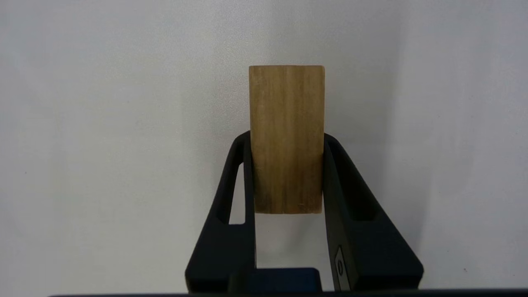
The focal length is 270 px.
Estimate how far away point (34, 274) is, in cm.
14.9
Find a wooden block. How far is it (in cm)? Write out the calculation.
Location: (286, 87)
Opposite edges: (286, 65), (286, 213)
Apparent size = 213 - 65 = 148 px
Physical size ≈ 5.7 cm
Depth = focal length · physical size / apparent size = 270 · 5.7 / 148 = 10.4 cm
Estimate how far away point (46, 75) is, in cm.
12.7
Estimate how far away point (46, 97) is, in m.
0.129
